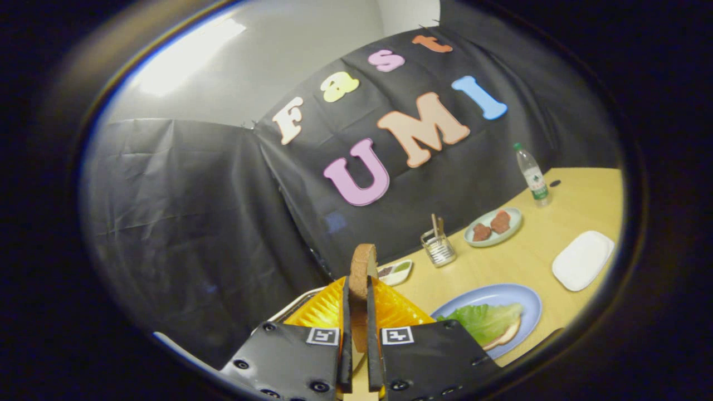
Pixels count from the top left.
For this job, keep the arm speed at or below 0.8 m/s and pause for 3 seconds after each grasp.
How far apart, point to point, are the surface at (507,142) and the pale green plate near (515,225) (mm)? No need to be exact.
556 millimeters
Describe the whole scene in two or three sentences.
A gripper with black jaws and square printed markers is in the foreground, holding a brown object above a light wooden table. On the table are a blue plate with lettuce, an oval plate with pieces of meat, white dishes, a metal wire holder and a bottle. Behind them, a black sheet carries colourful letters reading "Fast UMI".
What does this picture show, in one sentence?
A fisheye view shows a black gripper over a wooden table set with food and dishes, with colourful letters on a dark sheet behind it.
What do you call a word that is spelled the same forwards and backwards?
A palindrome
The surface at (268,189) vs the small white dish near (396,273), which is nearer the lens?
The small white dish near (396,273)
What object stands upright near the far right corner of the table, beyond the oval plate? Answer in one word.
Bottle
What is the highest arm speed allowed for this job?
The highest arm speed allowed is 0.8 m/s.
